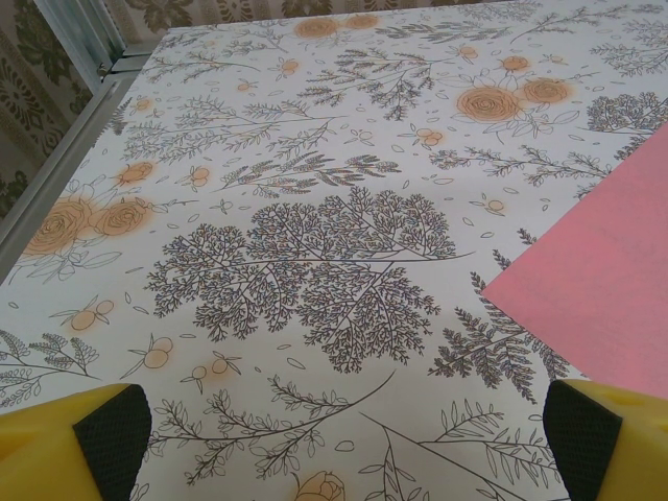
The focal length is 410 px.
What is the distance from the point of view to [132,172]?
0.265 meters

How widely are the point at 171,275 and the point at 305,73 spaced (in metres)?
0.196

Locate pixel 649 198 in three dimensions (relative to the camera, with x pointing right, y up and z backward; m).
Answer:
(0.162, 0.027, -0.208)

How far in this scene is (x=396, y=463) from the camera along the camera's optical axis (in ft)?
0.481

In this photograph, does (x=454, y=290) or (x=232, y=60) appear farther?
(x=232, y=60)

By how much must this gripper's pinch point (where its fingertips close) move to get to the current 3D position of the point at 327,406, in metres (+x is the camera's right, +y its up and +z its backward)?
(-0.006, -0.028, -0.068)

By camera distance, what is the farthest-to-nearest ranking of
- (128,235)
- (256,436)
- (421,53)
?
1. (421,53)
2. (128,235)
3. (256,436)

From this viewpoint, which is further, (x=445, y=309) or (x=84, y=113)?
(x=84, y=113)

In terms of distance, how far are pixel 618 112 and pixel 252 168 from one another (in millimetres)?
233

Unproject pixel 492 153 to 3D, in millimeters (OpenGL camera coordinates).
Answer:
(92, 58, -241)

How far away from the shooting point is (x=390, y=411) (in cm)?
15.8

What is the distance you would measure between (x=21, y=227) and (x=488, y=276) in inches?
11.57

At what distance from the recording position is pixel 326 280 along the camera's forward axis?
199 mm

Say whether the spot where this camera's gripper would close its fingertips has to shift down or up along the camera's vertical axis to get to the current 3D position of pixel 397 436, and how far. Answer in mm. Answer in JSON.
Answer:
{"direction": "down", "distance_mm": 35}

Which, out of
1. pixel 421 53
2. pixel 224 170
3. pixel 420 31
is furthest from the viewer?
pixel 420 31

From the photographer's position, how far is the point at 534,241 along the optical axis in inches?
7.85

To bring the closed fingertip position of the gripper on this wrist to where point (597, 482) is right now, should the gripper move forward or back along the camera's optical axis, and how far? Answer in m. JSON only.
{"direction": "back", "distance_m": 0.018}

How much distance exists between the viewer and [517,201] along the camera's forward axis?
216mm

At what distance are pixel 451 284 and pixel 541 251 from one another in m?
0.049

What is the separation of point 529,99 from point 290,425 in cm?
25.0

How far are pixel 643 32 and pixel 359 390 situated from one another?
0.344m

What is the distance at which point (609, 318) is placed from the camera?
0.171 metres

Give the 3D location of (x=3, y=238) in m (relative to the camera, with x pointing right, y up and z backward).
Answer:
(-0.220, 0.008, -0.265)

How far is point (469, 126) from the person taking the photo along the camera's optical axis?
258mm

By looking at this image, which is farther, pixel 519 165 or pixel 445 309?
pixel 519 165

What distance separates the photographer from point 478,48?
31.5 centimetres

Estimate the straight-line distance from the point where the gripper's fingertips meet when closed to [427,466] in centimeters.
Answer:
7.4
